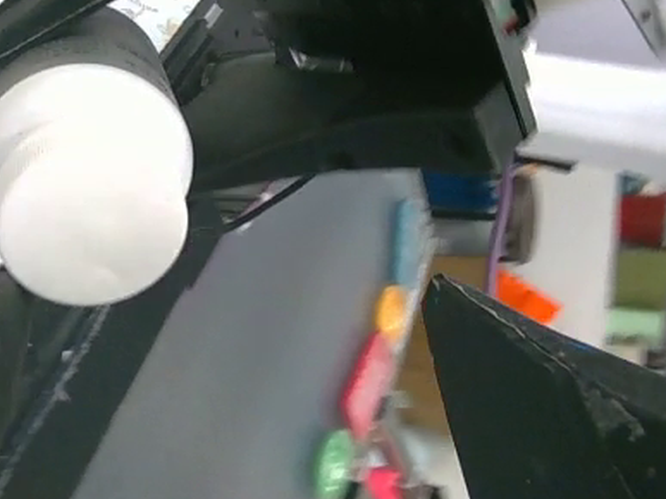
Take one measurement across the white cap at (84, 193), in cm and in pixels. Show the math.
Physical size ≈ 5.2 cm
Opposite edges: (84, 64), (84, 305)
Size in pixels = 305 - 64 = 241 px
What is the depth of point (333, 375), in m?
0.70
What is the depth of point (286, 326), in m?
0.61
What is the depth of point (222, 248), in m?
0.51
